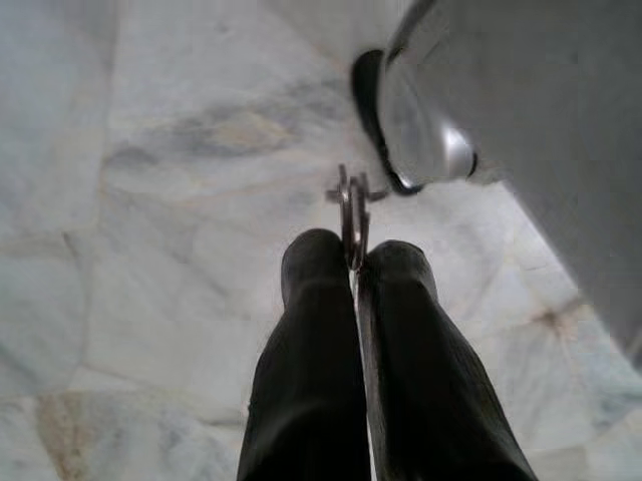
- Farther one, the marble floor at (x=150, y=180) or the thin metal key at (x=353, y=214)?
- the marble floor
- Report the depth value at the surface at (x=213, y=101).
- 56.6 centimetres
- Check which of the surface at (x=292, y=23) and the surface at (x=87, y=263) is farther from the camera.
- the surface at (x=87, y=263)
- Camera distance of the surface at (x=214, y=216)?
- 62.9 centimetres
